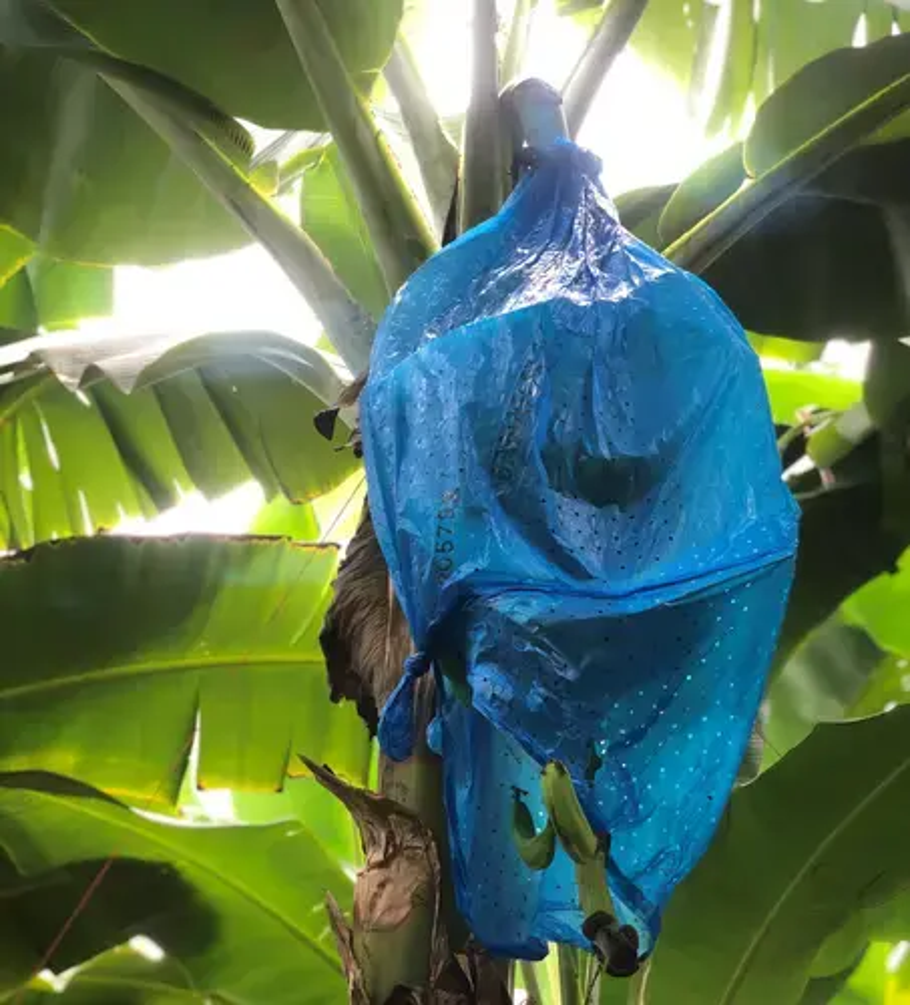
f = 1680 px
Judging by the image, how wide do you think the blue plastic bag located at (573,545) is? Use m.
0.52 meters
Quick one: depth of the blue plastic bag located at (573,545)? Use m.
2.07 meters
How long is the blue plastic bag located at (573,545) from one end to the other? Use m.
1.00 meters
